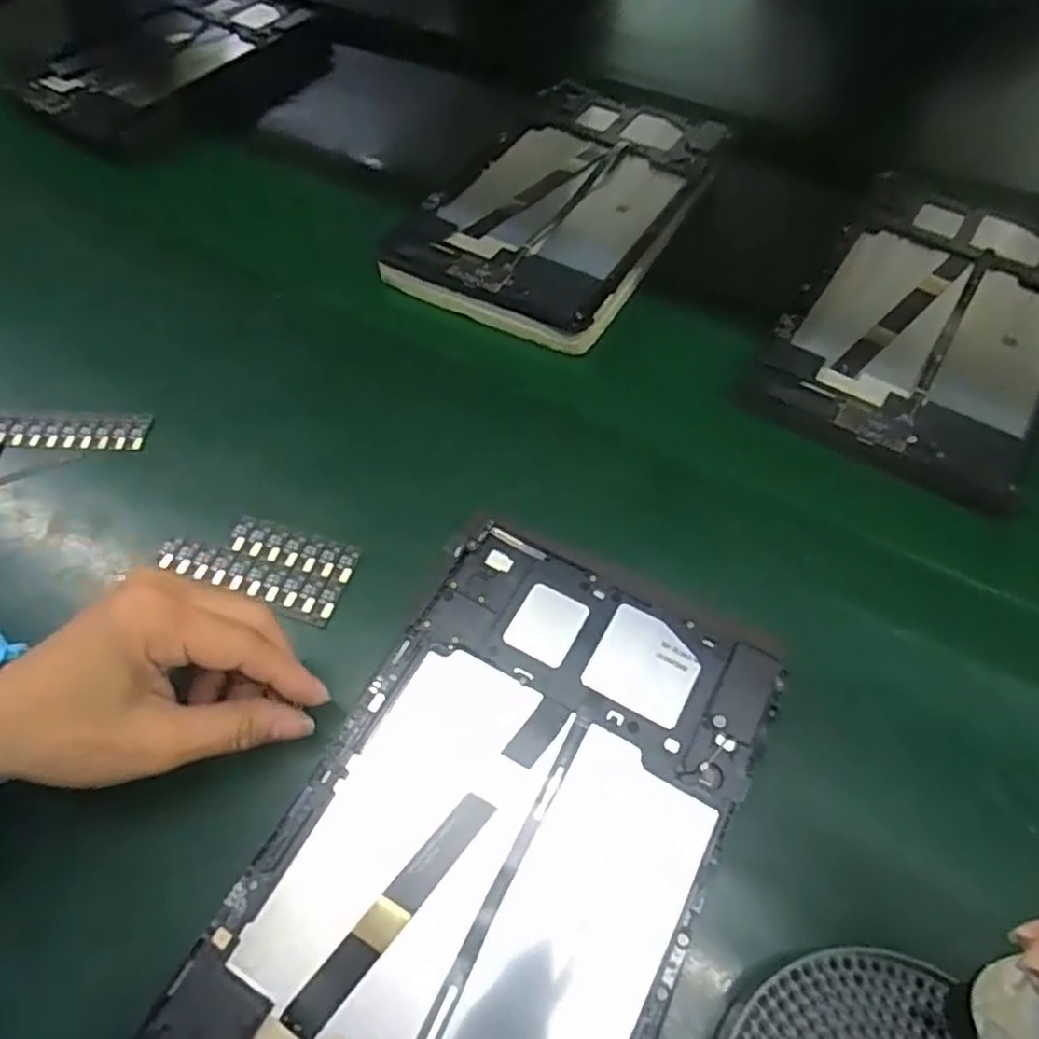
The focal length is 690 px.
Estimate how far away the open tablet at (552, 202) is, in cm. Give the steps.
Endpoints: (380, 277), (727, 132)
True span ≈ 26.5 cm
Apparent span = √((727 − 380)² + (277 − 132)²) = 376 px
Distance from the camera = focal length × true span ÷ apparent span = 690 × 26.5 ÷ 376 = 48.6 cm
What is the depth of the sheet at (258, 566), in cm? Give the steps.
Endpoints: (164, 542), (338, 602)
True span ≈ 9.2 cm
Apparent span = √((338 − 164)² + (602 − 542)²) = 184 px
Distance from the camera = focal length × true span ÷ apparent span = 690 × 9.2 ÷ 184 = 34.5 cm
